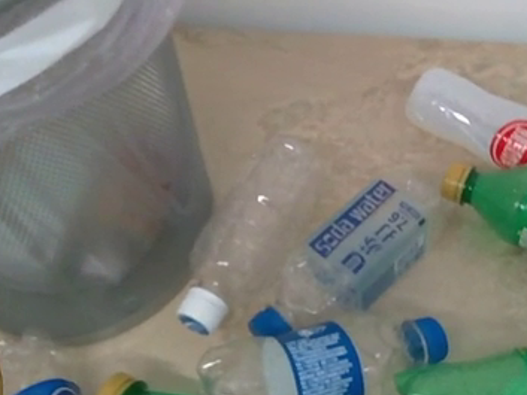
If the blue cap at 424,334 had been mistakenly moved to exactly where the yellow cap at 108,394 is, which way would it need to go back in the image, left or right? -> right
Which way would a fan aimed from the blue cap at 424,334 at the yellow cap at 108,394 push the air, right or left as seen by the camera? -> left
